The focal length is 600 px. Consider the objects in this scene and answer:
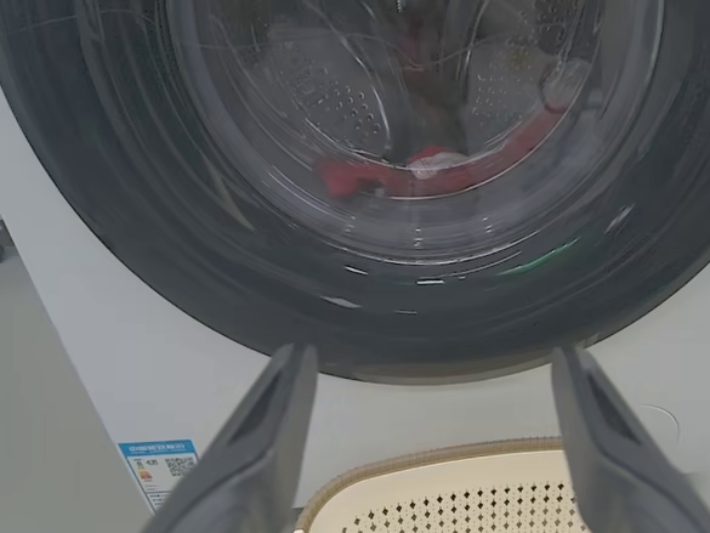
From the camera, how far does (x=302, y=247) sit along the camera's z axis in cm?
41.6

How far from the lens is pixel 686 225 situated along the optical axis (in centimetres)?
34.9

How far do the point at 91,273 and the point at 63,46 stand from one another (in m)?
0.165

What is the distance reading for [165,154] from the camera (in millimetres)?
382

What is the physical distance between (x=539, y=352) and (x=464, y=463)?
12.6 centimetres

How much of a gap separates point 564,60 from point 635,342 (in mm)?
232

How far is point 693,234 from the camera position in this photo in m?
0.350

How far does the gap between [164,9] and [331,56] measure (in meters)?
0.104

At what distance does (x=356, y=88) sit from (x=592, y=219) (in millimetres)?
185

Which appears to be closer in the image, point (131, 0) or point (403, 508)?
point (131, 0)

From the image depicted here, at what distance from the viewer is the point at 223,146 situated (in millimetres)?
400

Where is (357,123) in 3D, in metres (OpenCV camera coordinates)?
(0.001, -0.101, 0.431)

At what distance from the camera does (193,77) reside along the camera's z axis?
37.9 centimetres

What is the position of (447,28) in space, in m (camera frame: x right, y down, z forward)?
(0.060, -0.156, 0.385)

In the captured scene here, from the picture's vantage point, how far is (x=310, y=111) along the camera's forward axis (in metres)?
0.424

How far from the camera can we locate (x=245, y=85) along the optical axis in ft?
1.314

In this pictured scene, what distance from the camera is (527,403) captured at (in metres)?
0.495

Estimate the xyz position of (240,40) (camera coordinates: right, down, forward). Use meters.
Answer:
(-0.071, -0.141, 0.384)

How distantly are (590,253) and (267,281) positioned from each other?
0.705 ft
